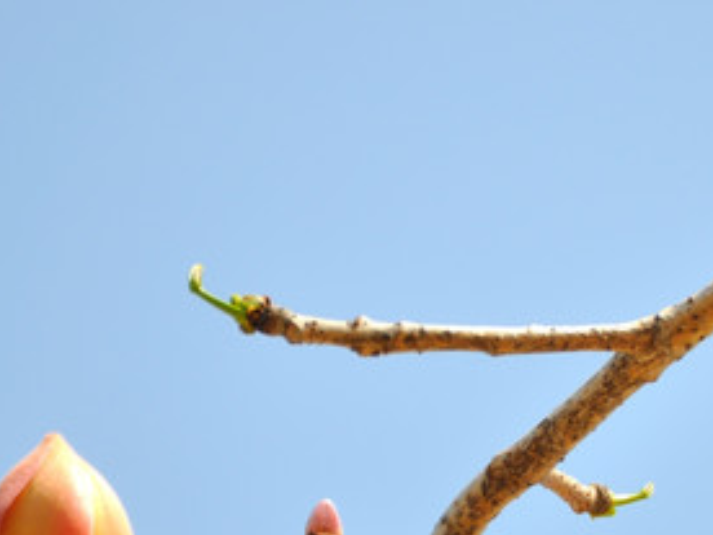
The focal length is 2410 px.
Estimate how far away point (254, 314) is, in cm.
40.8
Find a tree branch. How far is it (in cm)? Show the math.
Pixel: (424, 334)
Endpoints: (192, 288), (647, 345)
Size in the image = sqrt((647 - 192)**2 + (345 - 288)**2) = 459 px
Actual size ~ 8.0 cm
Distance = focal length * actual size / size in the image = 2410 * 8.0 / 459 = 42.0 cm
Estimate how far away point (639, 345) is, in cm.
44.1
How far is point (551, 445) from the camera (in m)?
0.449
